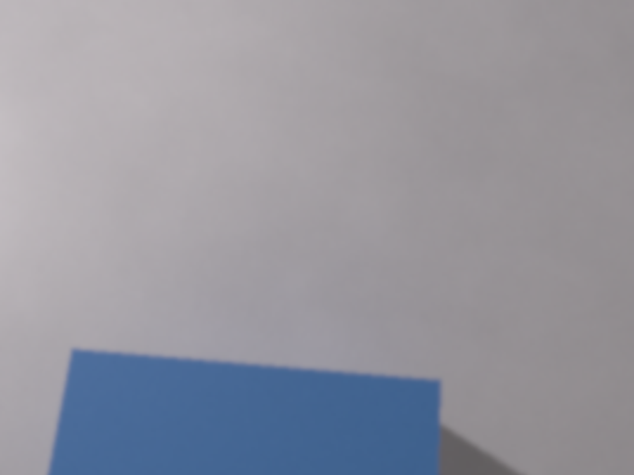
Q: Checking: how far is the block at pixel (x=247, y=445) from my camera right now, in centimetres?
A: 17.5 centimetres
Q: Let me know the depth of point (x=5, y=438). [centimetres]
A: 23.3 centimetres
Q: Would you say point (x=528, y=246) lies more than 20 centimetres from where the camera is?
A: yes
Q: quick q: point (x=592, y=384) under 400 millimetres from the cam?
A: yes
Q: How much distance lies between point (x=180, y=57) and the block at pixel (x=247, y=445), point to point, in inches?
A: 7.0 inches
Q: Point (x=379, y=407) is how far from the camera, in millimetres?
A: 180 millimetres
